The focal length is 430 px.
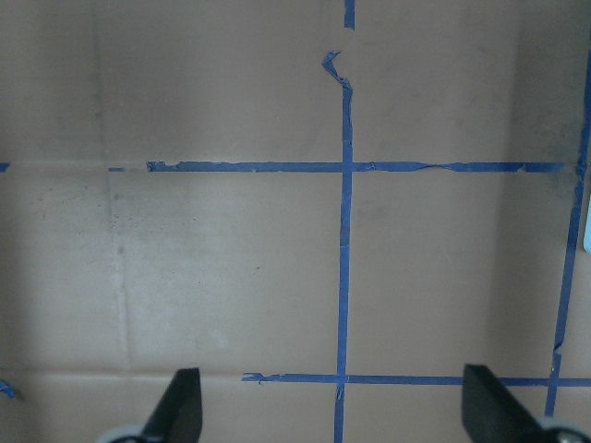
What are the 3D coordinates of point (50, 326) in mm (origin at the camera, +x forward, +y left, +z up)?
(489, 288, -124)

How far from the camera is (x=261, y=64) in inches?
16.77

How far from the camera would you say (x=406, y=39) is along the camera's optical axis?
41.7 cm

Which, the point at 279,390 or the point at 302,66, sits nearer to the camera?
the point at 302,66

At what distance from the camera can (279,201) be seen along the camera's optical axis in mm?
452

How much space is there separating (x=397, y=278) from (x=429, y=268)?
0.036 m

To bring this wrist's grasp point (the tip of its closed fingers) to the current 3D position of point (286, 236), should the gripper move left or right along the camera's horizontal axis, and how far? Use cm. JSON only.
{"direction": "left", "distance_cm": 2.6}

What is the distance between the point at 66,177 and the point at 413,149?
36.6cm

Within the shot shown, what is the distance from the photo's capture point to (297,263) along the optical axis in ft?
1.523

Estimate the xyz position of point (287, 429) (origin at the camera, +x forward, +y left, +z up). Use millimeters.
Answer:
(504, 16, -250)

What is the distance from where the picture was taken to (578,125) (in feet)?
1.401

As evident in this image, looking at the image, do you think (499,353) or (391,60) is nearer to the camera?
(391,60)

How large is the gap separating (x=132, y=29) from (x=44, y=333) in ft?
1.158

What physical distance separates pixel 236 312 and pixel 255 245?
3.15 inches

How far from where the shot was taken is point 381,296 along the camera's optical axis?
46.8 centimetres

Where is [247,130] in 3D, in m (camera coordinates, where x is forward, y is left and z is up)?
(0.439, 0.055, 0.091)

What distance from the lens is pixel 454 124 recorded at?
1.414 feet

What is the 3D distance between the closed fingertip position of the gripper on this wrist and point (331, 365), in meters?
0.344

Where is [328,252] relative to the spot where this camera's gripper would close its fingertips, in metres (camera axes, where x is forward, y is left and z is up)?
(0.301, -0.019, 0.023)

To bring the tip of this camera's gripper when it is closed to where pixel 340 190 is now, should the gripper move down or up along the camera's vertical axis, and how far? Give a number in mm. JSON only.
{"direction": "up", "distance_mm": 89}

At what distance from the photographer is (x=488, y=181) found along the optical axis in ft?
1.446

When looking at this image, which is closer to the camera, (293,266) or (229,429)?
(293,266)

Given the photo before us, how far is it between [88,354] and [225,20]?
40.0cm

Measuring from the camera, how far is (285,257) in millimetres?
463

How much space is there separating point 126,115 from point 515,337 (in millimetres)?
483
